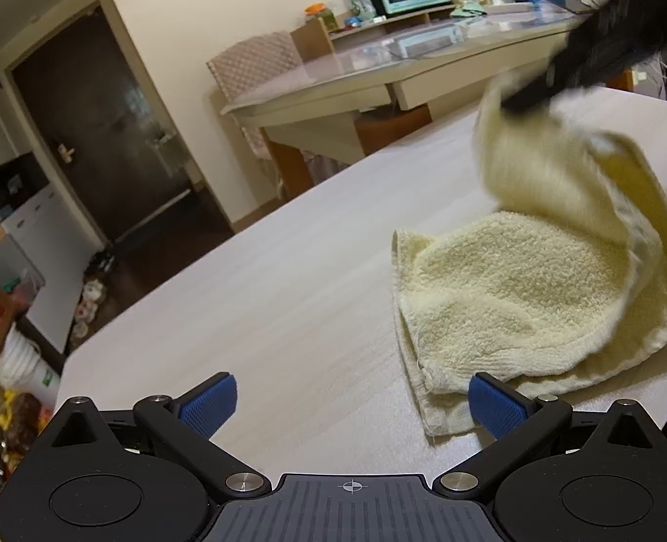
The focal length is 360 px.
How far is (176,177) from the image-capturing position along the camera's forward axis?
9.645 ft

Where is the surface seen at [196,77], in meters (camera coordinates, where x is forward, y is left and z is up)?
(1.530, 0.684, 0.961)

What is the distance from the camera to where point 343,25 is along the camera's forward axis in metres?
1.63

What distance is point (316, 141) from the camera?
2.244ft

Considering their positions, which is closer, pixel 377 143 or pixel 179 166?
pixel 377 143

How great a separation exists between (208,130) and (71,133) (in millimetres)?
1899

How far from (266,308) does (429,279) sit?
125mm

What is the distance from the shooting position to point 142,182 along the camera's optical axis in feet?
9.50

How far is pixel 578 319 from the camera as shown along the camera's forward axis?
153 mm

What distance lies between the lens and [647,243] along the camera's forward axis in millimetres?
126

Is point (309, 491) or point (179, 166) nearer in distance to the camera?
point (309, 491)

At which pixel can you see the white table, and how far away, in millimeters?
[263, 307], 272 millimeters

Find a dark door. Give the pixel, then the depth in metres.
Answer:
(102, 131), 2.547 metres

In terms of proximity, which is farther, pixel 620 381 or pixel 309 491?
pixel 620 381

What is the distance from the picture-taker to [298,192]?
3.771ft

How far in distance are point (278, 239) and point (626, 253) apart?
0.950ft

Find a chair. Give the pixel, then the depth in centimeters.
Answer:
(252, 73), 152.4 centimeters

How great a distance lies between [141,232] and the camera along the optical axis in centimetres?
295.9

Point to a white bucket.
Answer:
(24, 365)

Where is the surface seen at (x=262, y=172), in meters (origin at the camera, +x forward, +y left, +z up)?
(1.891, 0.384, 0.532)

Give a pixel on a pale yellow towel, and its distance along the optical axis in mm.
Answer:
(536,302), 171 mm

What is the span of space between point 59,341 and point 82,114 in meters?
2.01
